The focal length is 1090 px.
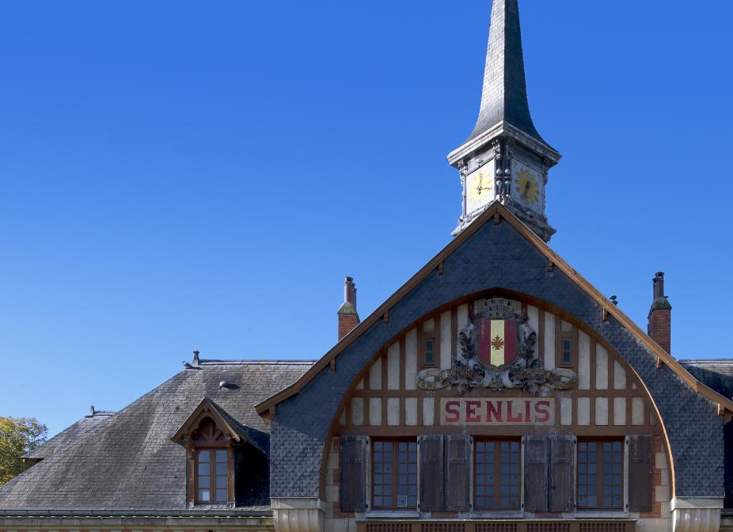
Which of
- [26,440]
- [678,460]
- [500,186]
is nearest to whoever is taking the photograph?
[678,460]

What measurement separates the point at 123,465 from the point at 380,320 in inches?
274

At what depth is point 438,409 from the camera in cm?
2355

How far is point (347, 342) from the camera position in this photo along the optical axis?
2348 centimetres

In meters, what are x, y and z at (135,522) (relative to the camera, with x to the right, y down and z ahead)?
(-4.91, 5.53, 23.83)

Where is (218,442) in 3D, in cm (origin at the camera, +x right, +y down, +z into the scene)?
(-321, 386, 2411)

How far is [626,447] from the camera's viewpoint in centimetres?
2296

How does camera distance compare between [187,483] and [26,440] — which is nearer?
[187,483]

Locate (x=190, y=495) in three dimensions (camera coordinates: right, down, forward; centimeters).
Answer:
(-380, 502, 2406)

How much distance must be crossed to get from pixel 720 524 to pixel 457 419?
6048 mm

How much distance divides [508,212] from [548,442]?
16.6 ft

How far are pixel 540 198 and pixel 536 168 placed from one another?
2.85 feet

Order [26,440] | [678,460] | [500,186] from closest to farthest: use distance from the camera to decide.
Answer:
[678,460] < [500,186] < [26,440]

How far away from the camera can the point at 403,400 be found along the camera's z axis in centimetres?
2367

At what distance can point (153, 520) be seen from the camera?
23747 millimetres

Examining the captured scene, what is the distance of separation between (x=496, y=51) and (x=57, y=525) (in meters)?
17.9

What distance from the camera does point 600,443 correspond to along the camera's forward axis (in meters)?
23.2

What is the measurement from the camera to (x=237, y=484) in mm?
24276

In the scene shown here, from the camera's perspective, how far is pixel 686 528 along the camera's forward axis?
22084 mm

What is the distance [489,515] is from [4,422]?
39040 millimetres

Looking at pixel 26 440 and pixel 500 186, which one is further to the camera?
pixel 26 440

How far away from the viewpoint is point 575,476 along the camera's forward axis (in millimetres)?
22994
